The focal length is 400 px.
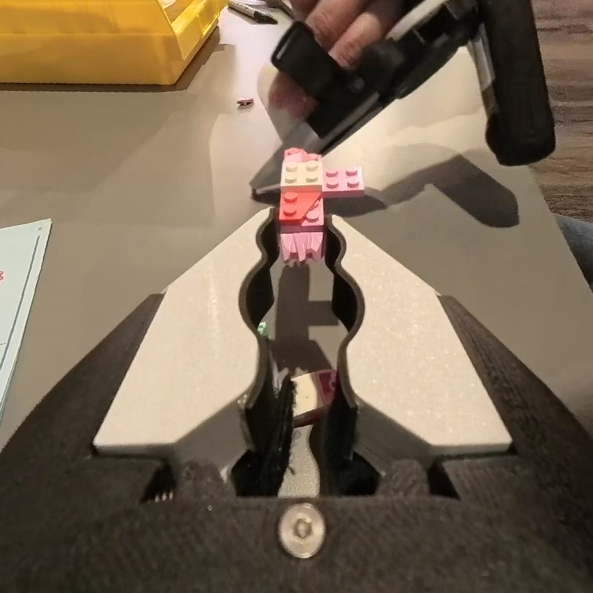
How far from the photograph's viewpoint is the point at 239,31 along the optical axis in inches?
19.05

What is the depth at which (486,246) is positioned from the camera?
0.776ft

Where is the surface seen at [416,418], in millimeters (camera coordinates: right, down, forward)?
(20, 20, 70)

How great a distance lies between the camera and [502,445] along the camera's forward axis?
0.216ft

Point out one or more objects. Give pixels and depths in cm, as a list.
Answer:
- grey table [99, 174]: 30.1 cm
- model [313, 393]: 17.4 cm
- yellow bin [38, 30]: 35.5 cm
- pen [251, 13]: 53.1 cm

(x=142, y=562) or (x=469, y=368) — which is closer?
(x=142, y=562)

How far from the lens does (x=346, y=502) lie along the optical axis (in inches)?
2.21

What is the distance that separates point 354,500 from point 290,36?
8.48 inches

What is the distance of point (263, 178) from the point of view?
25.8 centimetres

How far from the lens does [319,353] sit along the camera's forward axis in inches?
7.84

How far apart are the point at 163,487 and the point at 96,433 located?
0.015 metres

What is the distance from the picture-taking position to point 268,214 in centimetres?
12.6

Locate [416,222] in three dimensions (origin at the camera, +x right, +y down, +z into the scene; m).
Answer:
(0.079, -0.050, 0.253)

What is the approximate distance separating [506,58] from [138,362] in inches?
9.03

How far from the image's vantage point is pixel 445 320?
0.088m

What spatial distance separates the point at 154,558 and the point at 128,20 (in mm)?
423
